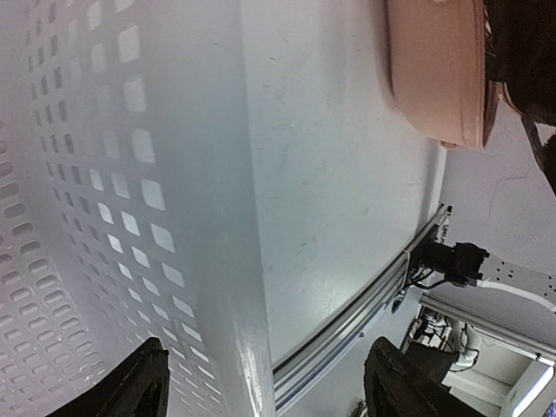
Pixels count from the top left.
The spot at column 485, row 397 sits one hundred sixteen inches from the camera.
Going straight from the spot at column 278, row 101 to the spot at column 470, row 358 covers ninety-one inches.
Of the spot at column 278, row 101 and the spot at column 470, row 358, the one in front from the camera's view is the spot at column 278, row 101.
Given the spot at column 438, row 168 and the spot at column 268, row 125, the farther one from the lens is the spot at column 438, row 168.
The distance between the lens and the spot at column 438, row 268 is twenty-two inches.
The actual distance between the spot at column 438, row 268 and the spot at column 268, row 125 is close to twenty-one inches.
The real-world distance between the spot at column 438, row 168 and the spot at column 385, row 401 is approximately twenty-five inches.
